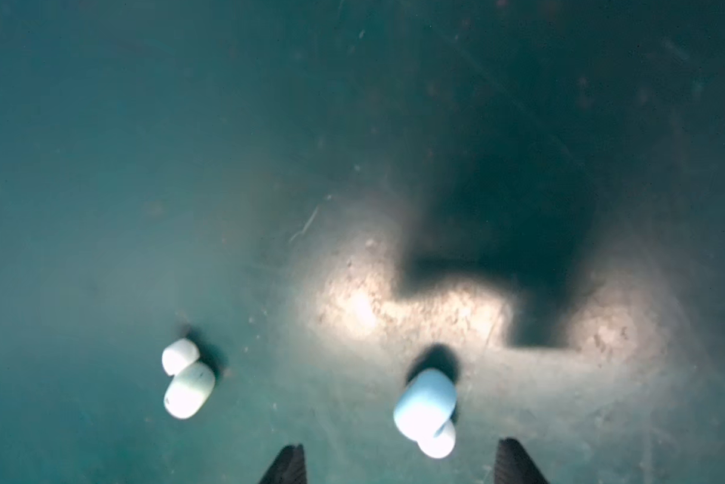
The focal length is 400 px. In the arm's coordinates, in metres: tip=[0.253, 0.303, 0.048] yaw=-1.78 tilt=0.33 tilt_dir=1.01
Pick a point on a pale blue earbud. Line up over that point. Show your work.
Pale blue earbud: at (425, 414)
Going straight down, the gripper lands at: (428, 398)
Error right in the image: about 0.000 m
Error up in the image: about -0.004 m
Image right, in the arm's axes = (cos(yaw), sin(yaw)) = (cos(-1.78), sin(-1.78)) = (-0.208, -0.978)
Image up, in the arm's axes = (-sin(yaw), cos(yaw)) = (0.978, -0.208)
Move = error right * image right + error up * image up = 0.000 * (-0.208, -0.978) + (-0.004) * (0.978, -0.208) = (-0.004, 0.001) m
Target = tip + move = (0.253, 0.303) + (-0.004, 0.001) = (0.249, 0.304) m
Length of the move = sqrt((-0.004)^2 + 0.001^2) = 0.004 m
Lined up already (within 0.02 m)? 0.004 < 0.02, so yes
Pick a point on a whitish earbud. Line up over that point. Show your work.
Whitish earbud: at (187, 382)
Going straight down, the gripper lands at: (428, 398)
Error right in the image: about -0.089 m
Error up in the image: about -0.017 m (measured parallel to the ground, though from here the point appears above the landing spot)
Image right, in the arm's axes = (cos(yaw), sin(yaw)) = (cos(-1.78), sin(-1.78)) = (-0.208, -0.978)
Image up, in the arm's axes = (-sin(yaw), cos(yaw)) = (0.978, -0.208)
Move = error right * image right + error up * image up = -0.089 * (-0.208, -0.978) + (-0.017) * (0.978, -0.208) = (0.002, 0.091) m
Target = tip + move = (0.253, 0.303) + (0.002, 0.091) = (0.255, 0.394) m
Length of the move = sqrt(0.002^2 + 0.091^2) = 0.091 m
Lined up already (within 0.02 m)? 0.091 >= 0.02, so no
